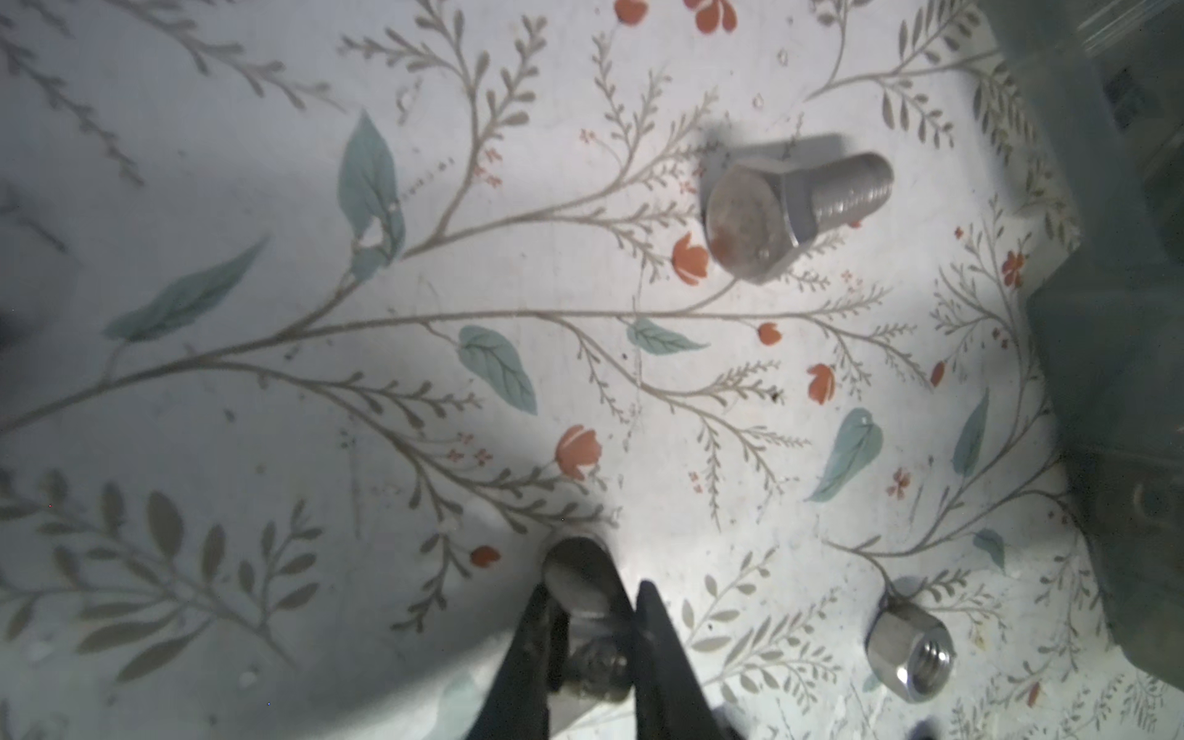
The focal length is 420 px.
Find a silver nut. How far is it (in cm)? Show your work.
Pixel: (910, 645)
Edges: (887, 686), (934, 616)
Apparent size = √((934 − 887)² + (686 − 616)²) = 84 px
True size ≈ 2.6 cm
Depth = focal length × true size ÷ apparent size = 420 × 2.6 ÷ 84 = 13.0 cm
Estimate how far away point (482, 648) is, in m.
0.097
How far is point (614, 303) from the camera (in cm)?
10.1
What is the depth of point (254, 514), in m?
0.080
